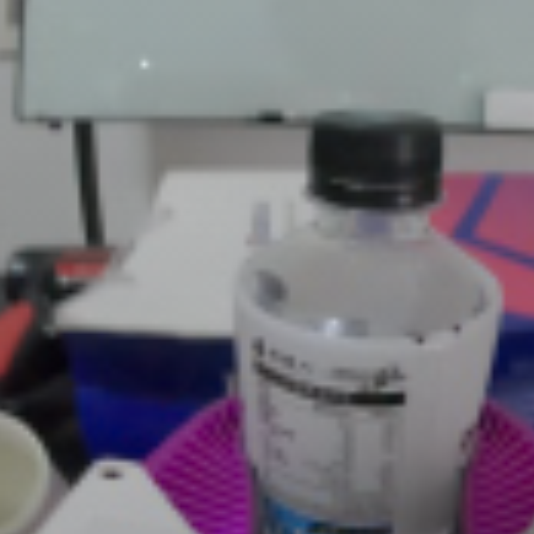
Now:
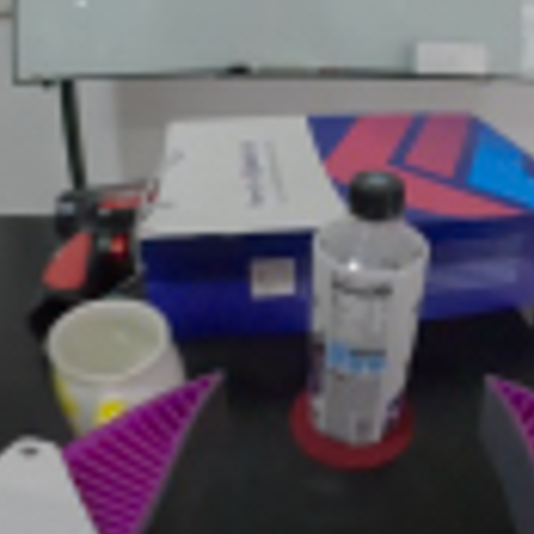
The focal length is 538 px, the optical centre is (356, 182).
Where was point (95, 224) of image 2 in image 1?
[46, 293]
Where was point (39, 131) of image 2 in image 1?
[66, 184]
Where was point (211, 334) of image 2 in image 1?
hidden
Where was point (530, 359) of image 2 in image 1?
out of view
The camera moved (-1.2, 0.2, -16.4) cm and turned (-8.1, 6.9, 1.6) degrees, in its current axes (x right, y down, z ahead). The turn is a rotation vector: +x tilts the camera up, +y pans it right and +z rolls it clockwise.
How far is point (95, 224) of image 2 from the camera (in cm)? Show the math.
In image 1: (46, 293)
Lens distortion: too large to triangulate
Depth by eye ≈ 49.9 cm
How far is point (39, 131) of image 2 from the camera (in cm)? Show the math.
In image 1: (66, 184)
Lens distortion: too large to triangulate
Depth by eye ≈ 125.9 cm
